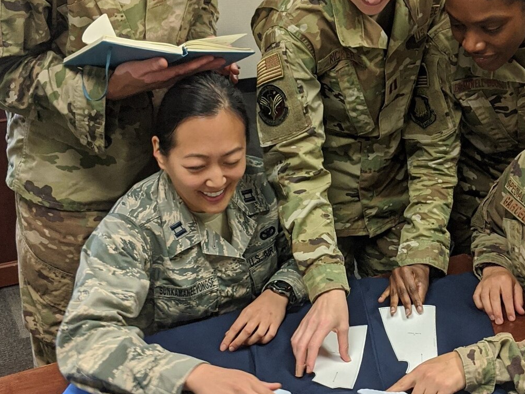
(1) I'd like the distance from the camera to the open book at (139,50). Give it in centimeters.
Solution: approx. 184 cm
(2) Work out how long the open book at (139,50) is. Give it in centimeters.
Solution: approx. 28 cm
